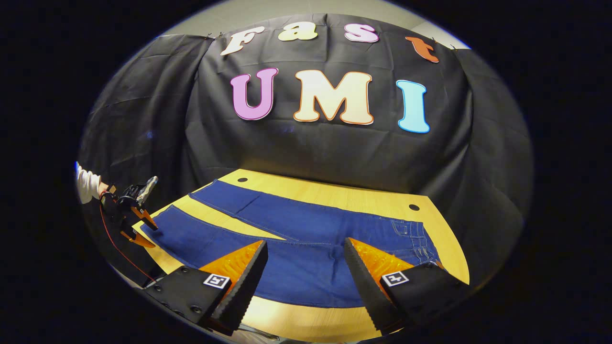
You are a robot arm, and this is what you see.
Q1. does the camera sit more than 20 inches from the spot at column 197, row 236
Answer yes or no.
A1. no

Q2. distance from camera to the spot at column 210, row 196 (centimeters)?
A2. 55.7 centimeters

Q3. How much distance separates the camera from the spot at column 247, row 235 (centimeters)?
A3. 36.9 centimeters

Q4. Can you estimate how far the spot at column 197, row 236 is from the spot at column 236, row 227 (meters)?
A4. 0.131 meters

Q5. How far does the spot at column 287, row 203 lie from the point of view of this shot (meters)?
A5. 0.550 meters

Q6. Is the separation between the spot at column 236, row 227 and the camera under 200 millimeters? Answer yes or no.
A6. no

